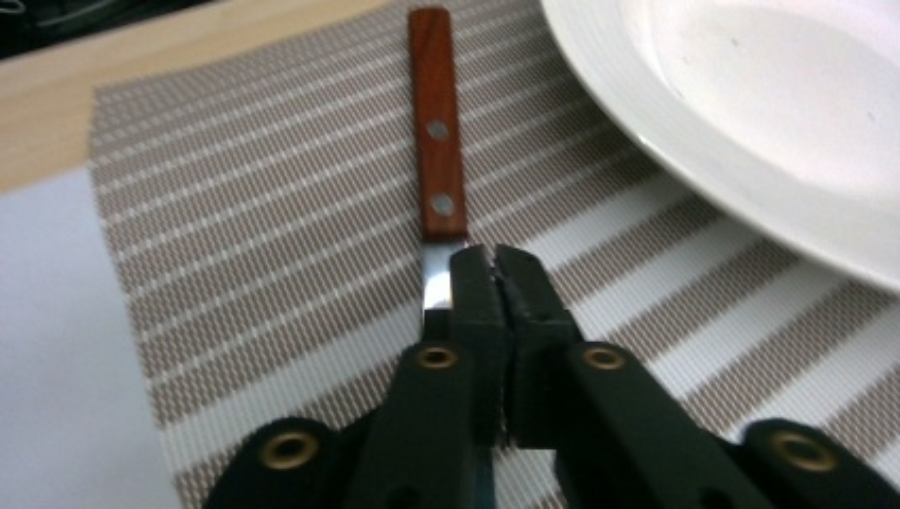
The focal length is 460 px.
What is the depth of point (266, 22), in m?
0.206
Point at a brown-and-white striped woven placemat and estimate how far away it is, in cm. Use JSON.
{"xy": [253, 170], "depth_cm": 14.1}
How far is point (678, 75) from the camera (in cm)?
15.8
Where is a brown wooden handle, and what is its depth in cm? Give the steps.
Position in the image: (442, 189)
Edges: (414, 125), (457, 122)
Size in pixels = sqrt((457 - 414)^2 + (125 - 122)^2) = 43 px
Physical size ≈ 1.3 cm
Depth = focal length * physical size / size in pixels = 460 * 1.3 / 43 = 13.9 cm
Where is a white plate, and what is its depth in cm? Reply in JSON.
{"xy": [748, 85], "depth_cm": 15.8}
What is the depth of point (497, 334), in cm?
7.6
